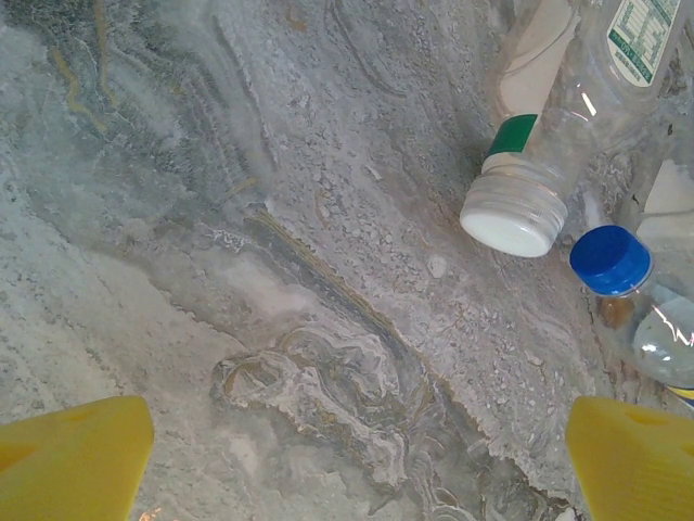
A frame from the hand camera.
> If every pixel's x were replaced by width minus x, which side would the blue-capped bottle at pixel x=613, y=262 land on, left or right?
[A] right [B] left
[B]
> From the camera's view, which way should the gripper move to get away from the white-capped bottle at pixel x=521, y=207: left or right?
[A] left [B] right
[A]
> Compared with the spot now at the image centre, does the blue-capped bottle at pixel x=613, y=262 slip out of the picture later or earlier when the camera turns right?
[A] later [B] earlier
[A]
